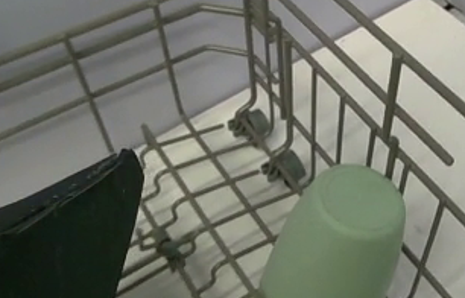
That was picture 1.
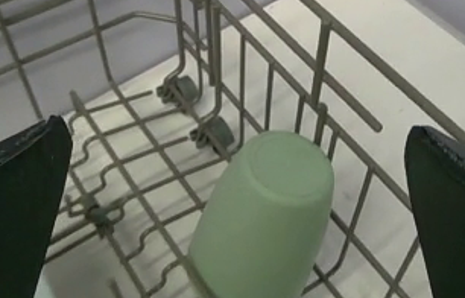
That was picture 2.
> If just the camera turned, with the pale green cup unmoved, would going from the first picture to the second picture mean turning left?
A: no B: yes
A: no
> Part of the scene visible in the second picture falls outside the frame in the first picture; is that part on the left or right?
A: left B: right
B: right
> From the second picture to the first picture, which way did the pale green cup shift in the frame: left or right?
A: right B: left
A: right
